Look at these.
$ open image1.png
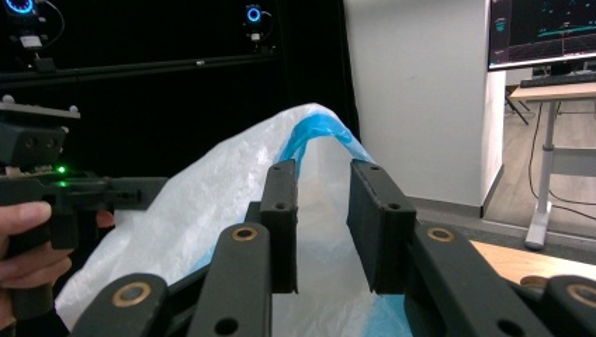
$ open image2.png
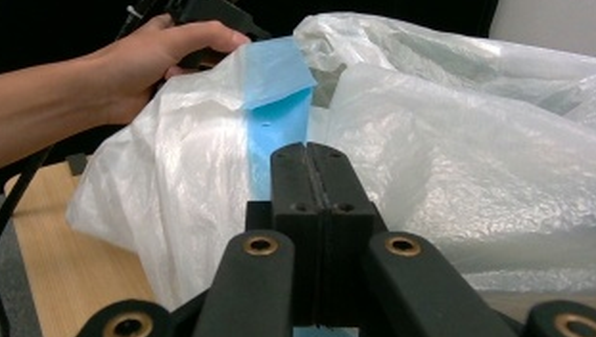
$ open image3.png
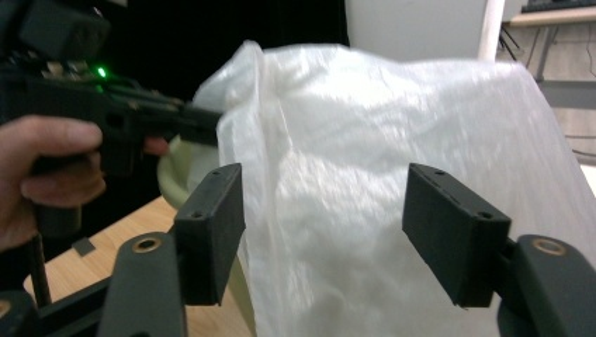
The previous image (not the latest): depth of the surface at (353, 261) The depth is 8 cm.
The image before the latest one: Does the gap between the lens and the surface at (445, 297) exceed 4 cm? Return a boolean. True
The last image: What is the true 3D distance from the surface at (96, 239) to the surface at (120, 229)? Close to 4 cm.
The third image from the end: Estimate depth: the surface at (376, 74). The depth is 183 cm.
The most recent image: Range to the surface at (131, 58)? About 109 cm from the camera.
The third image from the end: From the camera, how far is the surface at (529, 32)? I'd estimate 143 cm.
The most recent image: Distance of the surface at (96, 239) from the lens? Estimated at 47 cm.
